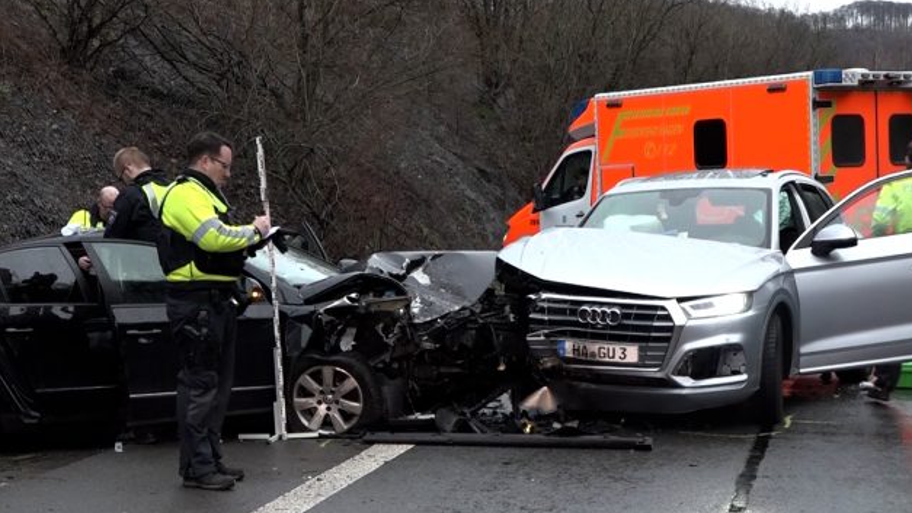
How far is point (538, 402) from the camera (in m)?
7.97
